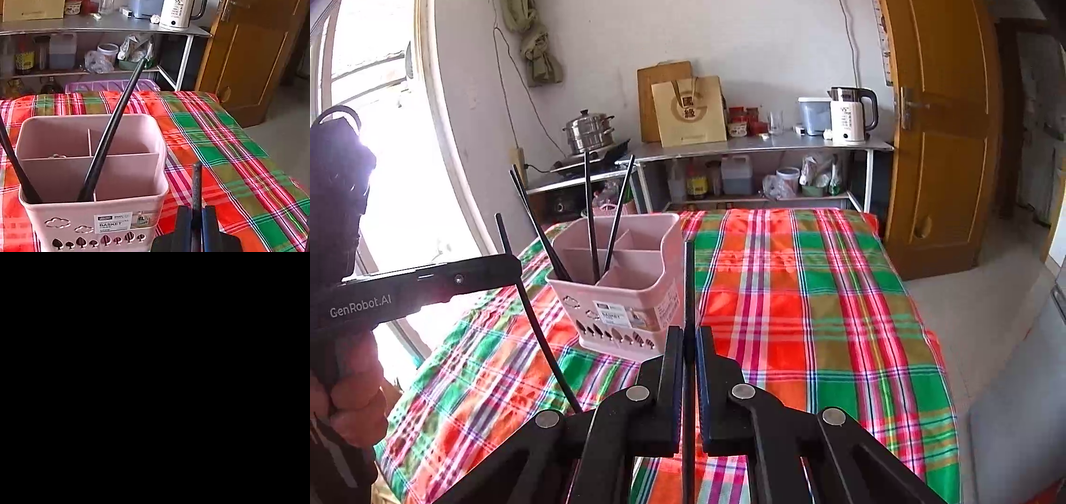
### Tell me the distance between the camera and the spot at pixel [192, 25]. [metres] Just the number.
1.35

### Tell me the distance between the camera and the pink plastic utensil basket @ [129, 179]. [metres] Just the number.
0.28

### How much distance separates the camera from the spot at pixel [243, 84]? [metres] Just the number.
1.65

